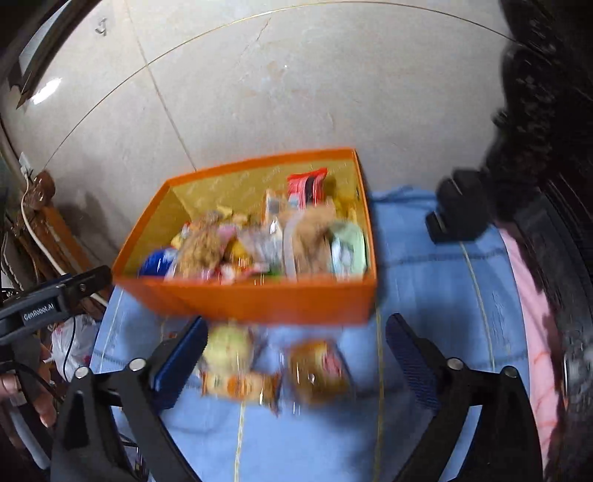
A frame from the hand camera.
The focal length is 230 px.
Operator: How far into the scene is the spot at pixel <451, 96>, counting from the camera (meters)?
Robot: around 0.198 m
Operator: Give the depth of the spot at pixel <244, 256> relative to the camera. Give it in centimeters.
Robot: around 27.6 cm
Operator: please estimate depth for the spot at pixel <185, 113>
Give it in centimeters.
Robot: around 26.1 cm
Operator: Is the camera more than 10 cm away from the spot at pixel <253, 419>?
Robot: yes
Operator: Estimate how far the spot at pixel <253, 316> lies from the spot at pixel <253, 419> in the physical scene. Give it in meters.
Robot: around 0.126 m
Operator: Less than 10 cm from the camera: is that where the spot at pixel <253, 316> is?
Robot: no
